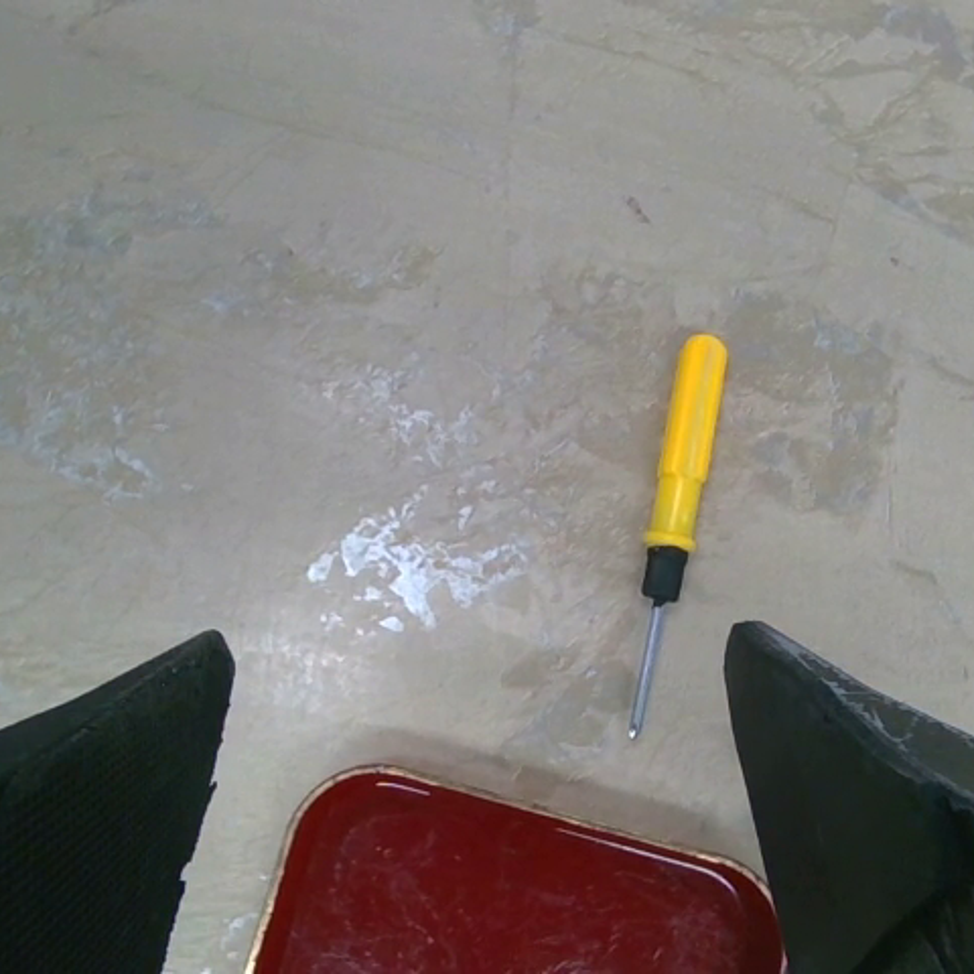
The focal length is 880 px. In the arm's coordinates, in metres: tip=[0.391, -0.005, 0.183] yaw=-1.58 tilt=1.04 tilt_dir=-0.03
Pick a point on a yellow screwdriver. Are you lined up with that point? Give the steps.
Yellow screwdriver: pixel (686, 445)
Spot straight below the gripper: (484, 664)
Offset right in the image ~ 0.071 m
Offset up in the image ~ 0.077 m
Image right, in the arm's axes = (cos(yaw), sin(yaw)) = (cos(-1.58), sin(-1.58)) = (-0.009, -1.000)
Image up, in the arm's axes = (-sin(yaw), cos(yaw)) = (1.000, -0.009)
Move = offset right * image right + offset up * image up = 0.071 * (-0.009, -1.000) + 0.077 * (1.000, -0.009) = (0.076, -0.072) m
Goal = tip + move = (0.391, -0.005) + (0.076, -0.072) = (0.467, -0.077) m
Distance to move = sqrt(0.076**2 + (-0.072)**2) = 0.105 m
Lined up (within 0.02 m)? 0.105 >= 0.02, so no
